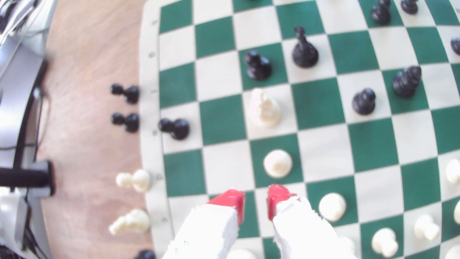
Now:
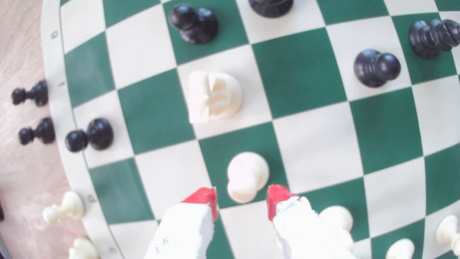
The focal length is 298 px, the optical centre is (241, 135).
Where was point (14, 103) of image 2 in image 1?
[112, 92]
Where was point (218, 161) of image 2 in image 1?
[260, 154]
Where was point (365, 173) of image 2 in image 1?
[355, 172]
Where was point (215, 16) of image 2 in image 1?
[270, 63]
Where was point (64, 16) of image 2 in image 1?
[162, 43]
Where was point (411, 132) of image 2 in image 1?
[390, 147]
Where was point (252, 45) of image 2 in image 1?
[290, 84]
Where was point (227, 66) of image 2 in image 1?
[273, 95]
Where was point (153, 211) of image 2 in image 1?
[207, 188]
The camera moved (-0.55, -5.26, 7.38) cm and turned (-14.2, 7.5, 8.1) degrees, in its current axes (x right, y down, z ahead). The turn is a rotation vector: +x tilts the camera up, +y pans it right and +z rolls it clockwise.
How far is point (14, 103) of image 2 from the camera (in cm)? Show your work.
Match in image 1: (112, 92)
Lens distortion: too large to triangulate
Estimated depth ≈ 12.9 cm
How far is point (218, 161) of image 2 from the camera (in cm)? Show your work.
Match in image 1: (260, 154)
Lens distortion: small
Without the rotation = (260, 154) rotated by (14.2, -7.5, -8.1) degrees = (218, 79)
Shift in y = 79 − 161 = -82 px
Pixels from centre = 79 − 135 = -56 px
Depth = (focal length × move down − pixels from centre × move ahead) ÷ shift = (298 × (-5.26) − (-56) × 7.38) ÷ (-82) = (-1567.48 − (-413.28)) ÷ (-82) = -1154.2 ÷ (-82) = 14.1 cm
